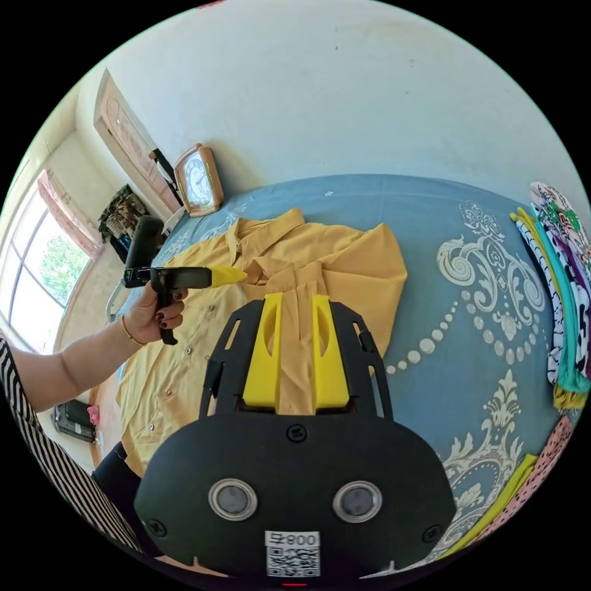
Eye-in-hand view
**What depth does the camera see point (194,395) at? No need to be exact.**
26 cm.

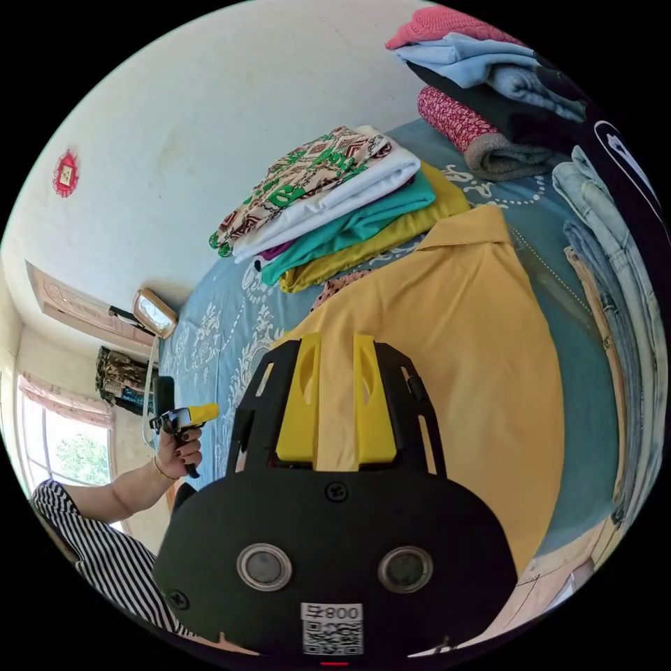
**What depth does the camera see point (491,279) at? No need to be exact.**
17 cm.

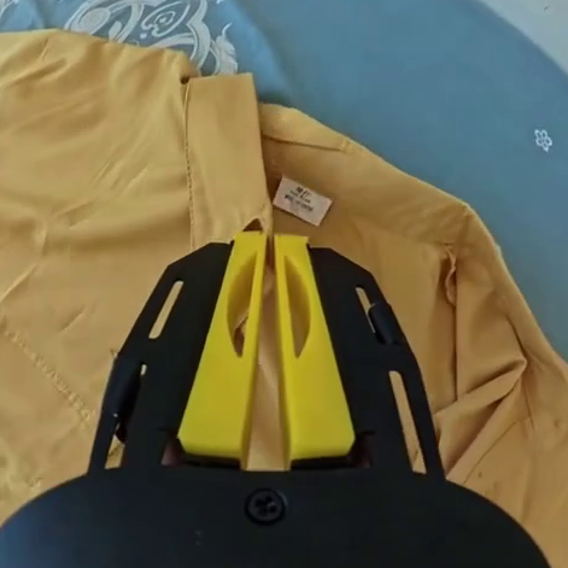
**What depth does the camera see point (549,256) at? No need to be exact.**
25 cm.

